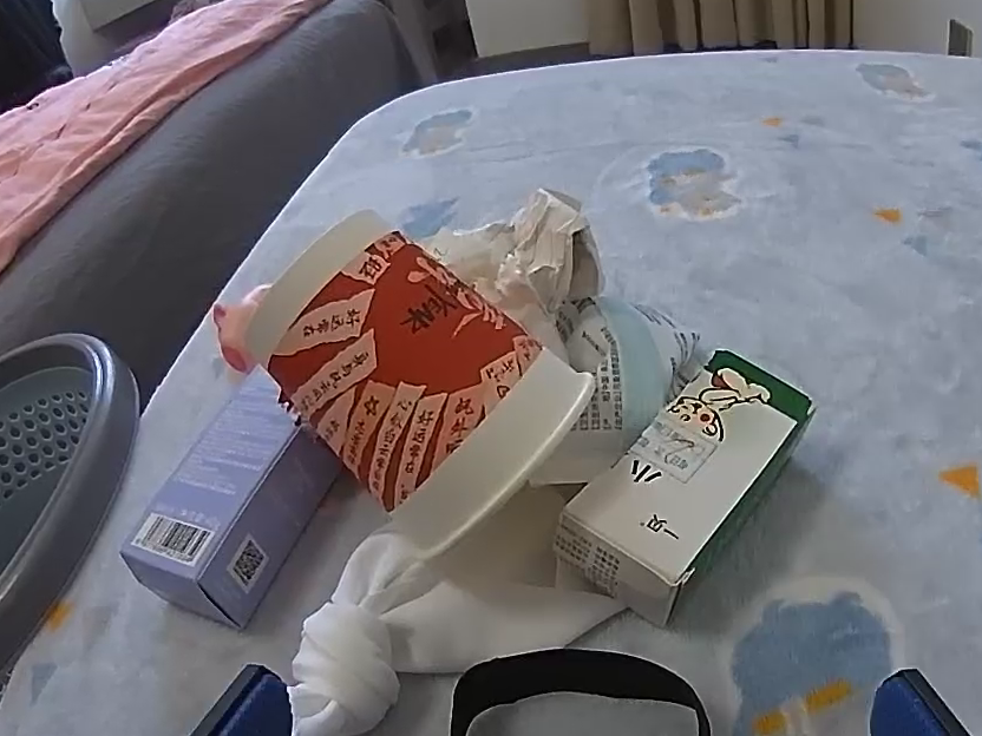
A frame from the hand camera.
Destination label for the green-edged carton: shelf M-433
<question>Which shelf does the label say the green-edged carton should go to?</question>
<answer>The label says it should go to shelf M-433.</answer>
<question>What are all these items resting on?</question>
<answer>They are on a table covered with a pale, soft cloth with a blue and orange pattern.</answer>
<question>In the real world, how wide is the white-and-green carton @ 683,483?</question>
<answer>37 millimetres</answer>
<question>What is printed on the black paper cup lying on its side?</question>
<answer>The cup is red and white, with Chinese characters.</answer>
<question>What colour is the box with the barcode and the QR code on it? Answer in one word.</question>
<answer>Purple</answer>
